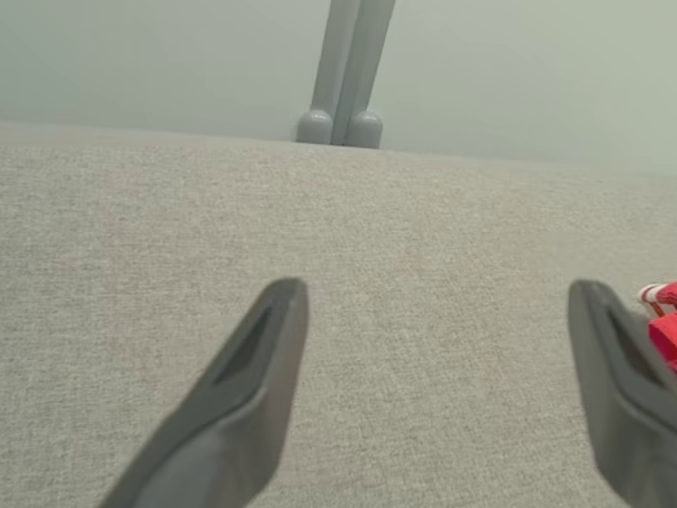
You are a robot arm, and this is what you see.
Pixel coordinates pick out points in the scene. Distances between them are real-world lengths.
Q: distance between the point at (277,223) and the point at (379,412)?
12.3 cm

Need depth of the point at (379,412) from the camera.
25.6 cm

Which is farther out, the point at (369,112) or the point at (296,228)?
the point at (369,112)

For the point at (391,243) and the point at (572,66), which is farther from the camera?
the point at (572,66)

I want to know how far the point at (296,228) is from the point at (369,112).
41.3 cm

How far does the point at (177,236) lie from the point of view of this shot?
31.4 cm

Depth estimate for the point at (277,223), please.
33.7 cm

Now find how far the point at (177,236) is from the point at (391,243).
10.7 cm

